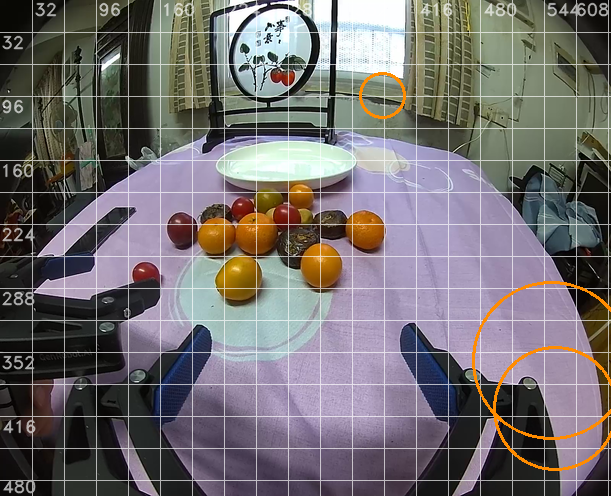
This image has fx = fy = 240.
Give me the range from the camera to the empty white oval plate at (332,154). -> 45.3 cm.
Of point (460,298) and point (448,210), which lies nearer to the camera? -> Point (460,298).
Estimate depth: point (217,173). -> 42.5 cm.
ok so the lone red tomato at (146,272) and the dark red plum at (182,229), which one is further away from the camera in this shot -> The dark red plum.
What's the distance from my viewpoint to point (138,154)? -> 119.5 cm.
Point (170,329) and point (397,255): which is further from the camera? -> Point (397,255).
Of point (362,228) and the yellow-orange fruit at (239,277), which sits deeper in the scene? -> Point (362,228).
